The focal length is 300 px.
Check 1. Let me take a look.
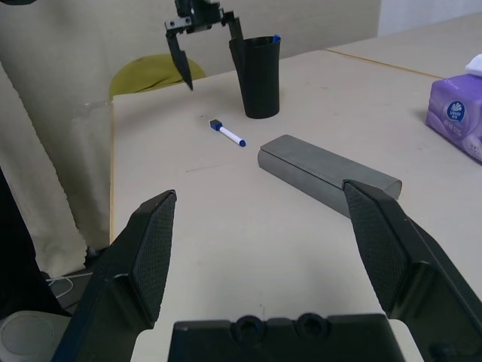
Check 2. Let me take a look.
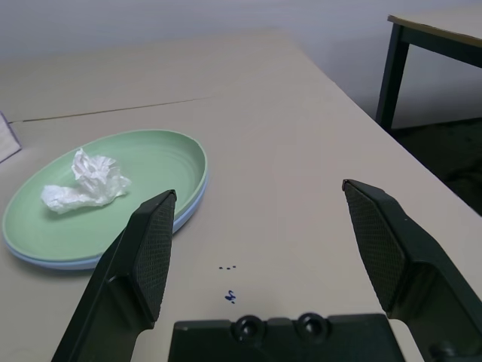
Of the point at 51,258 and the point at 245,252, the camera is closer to the point at 51,258.
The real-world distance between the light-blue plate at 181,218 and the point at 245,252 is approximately six centimetres.
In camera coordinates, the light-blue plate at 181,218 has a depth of twenty-six centimetres.
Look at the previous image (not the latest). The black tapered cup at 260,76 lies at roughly forty-seven centimetres from the camera.
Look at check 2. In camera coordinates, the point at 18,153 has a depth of forty centimetres.
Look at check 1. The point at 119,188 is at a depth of thirty-nine centimetres.
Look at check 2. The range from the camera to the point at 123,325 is eight centimetres.
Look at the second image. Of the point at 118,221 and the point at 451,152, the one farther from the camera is the point at 451,152.
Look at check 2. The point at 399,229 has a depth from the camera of nine centimetres.
